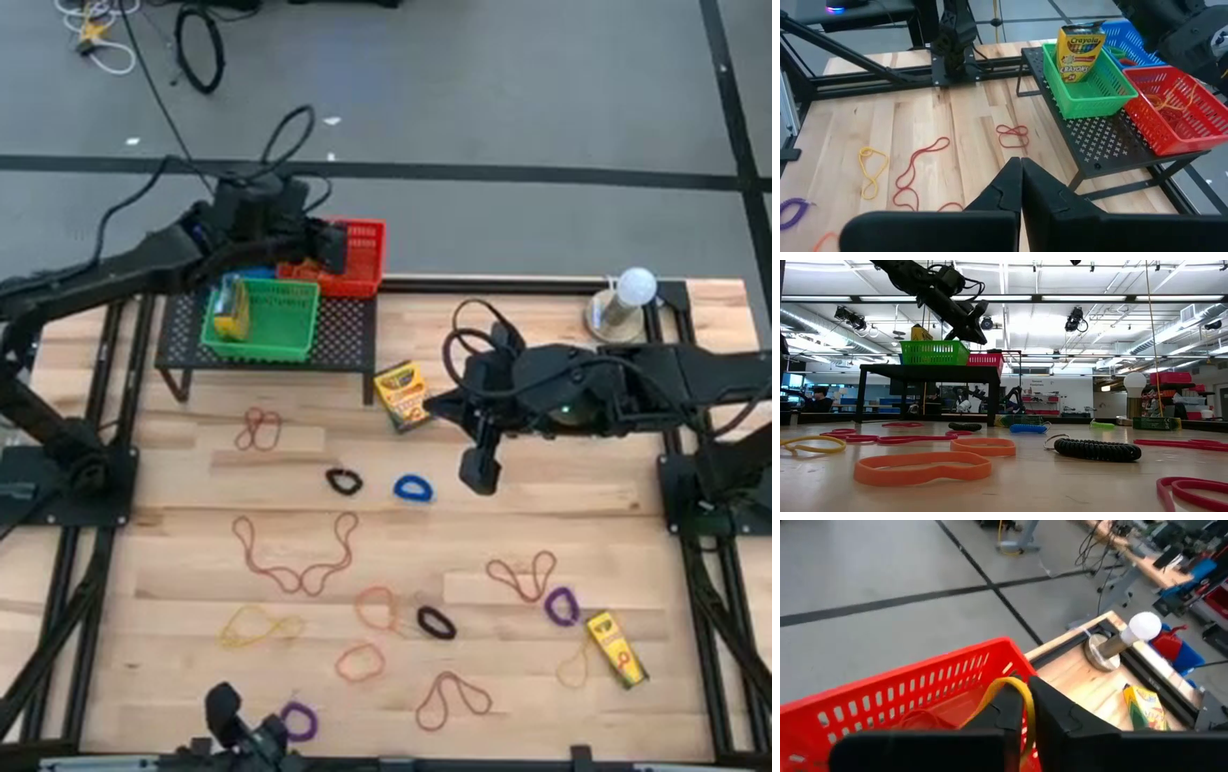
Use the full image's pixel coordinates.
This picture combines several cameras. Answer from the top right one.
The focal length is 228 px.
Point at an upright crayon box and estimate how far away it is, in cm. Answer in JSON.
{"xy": [1080, 45], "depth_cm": 37.0}
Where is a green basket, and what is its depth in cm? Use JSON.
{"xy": [1095, 84], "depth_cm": 42.1}
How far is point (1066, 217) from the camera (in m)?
0.056
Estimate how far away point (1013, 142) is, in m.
0.506
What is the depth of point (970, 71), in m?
0.613
